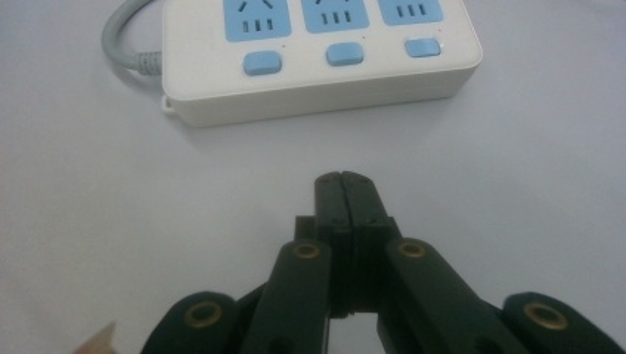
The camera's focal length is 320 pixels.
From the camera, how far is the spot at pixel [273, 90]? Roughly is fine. 157 mm
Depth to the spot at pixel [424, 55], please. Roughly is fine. 166 mm
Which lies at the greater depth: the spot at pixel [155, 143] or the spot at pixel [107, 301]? the spot at pixel [155, 143]
